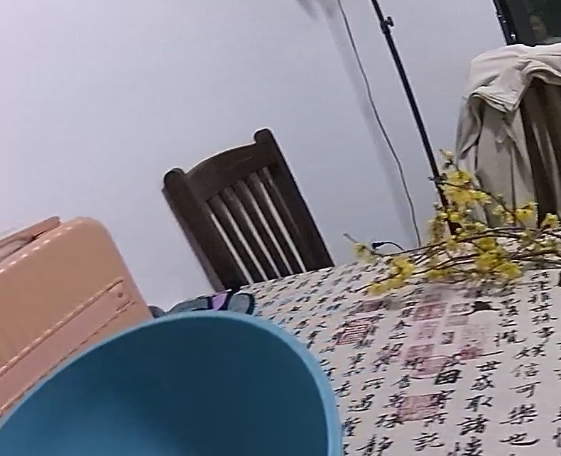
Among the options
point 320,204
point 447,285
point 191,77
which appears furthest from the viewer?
point 320,204

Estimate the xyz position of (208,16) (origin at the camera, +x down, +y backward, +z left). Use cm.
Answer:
(-56.9, -131.8, 19.4)

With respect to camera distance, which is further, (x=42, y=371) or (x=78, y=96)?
(x=78, y=96)

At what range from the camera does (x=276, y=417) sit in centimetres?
15.9

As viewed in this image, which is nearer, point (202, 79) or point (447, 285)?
point (447, 285)

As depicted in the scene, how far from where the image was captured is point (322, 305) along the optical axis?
704 mm

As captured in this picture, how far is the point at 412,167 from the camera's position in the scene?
1.854 meters

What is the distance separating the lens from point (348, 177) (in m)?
1.768

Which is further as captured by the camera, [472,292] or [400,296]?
[400,296]

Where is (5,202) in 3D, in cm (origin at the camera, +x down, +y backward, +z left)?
(-6.3, -75.0, 42.6)

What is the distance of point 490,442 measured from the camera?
32.9cm

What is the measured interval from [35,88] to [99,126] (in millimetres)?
150

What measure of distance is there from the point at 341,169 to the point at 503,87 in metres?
0.687

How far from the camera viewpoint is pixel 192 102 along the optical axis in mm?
1186

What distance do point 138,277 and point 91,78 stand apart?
1.312 feet

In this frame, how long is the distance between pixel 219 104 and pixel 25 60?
1.729ft

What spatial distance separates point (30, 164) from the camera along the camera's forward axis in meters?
0.804

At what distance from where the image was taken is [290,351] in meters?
0.144

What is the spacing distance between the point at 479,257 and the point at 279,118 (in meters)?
1.025

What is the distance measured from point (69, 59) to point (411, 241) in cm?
142.4

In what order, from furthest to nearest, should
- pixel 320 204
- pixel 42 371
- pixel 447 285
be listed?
pixel 320 204, pixel 447 285, pixel 42 371

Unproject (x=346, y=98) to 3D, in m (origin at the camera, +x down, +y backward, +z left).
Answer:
(-0.490, -1.925, -0.234)

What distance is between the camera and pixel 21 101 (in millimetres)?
813
